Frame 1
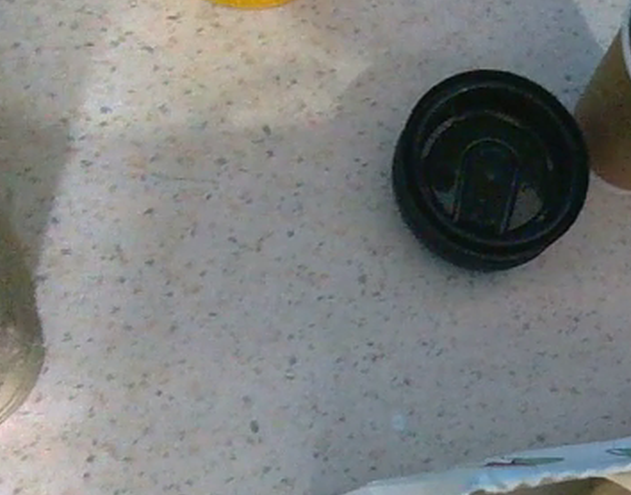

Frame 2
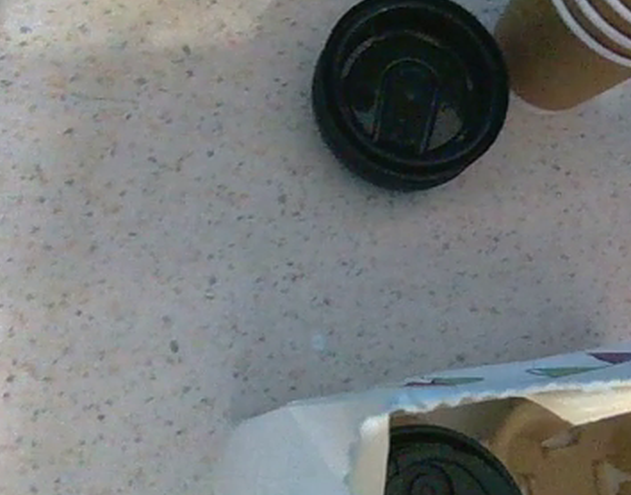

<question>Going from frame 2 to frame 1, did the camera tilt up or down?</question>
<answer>up</answer>
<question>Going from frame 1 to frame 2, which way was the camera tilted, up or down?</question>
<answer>down</answer>
